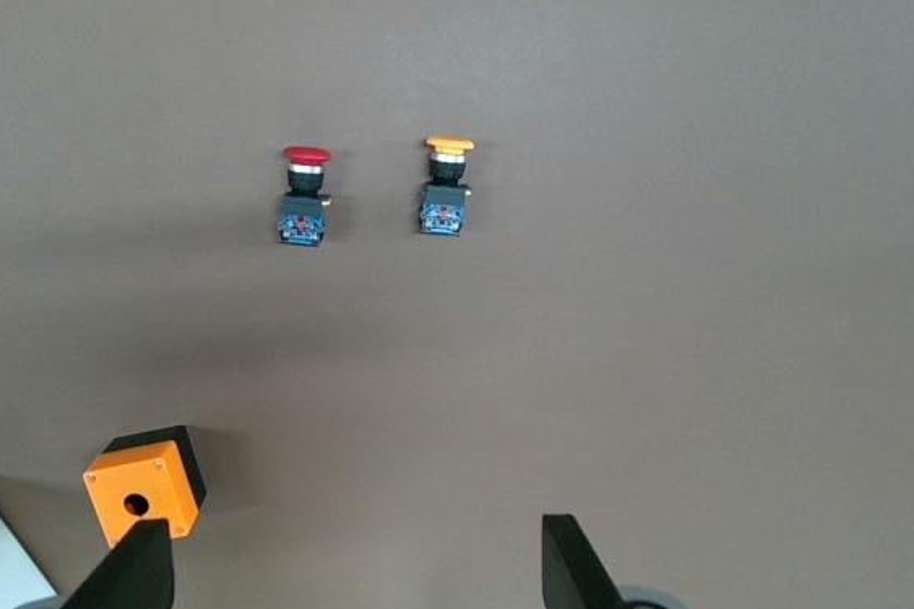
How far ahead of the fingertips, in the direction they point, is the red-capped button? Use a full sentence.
The gripper's remaining advance to be level with the red-capped button is 0.352 m.
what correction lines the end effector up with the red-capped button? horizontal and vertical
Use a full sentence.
To line the gripper up with the red-capped button, it should move 0.056 m to the left and 0.132 m up.
